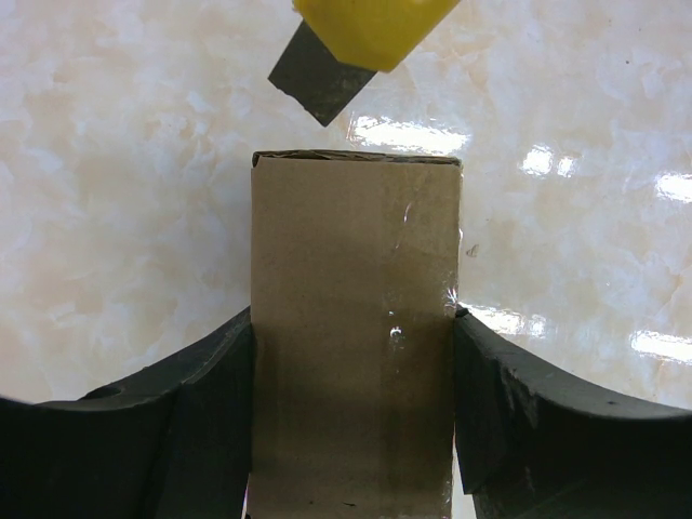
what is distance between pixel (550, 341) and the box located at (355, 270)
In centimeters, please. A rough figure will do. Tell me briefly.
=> 16 centimetres or so.
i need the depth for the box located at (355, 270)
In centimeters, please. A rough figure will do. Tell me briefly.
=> Approximately 12 centimetres.
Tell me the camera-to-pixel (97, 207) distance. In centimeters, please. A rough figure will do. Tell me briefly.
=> Close to 22 centimetres.
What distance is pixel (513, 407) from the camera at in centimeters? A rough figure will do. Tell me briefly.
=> It's about 8 centimetres away.
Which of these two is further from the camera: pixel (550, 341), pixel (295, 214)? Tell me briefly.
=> It's pixel (550, 341).
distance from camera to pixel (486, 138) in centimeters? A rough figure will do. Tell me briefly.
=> About 23 centimetres from the camera.
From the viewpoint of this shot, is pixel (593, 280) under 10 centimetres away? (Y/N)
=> N.
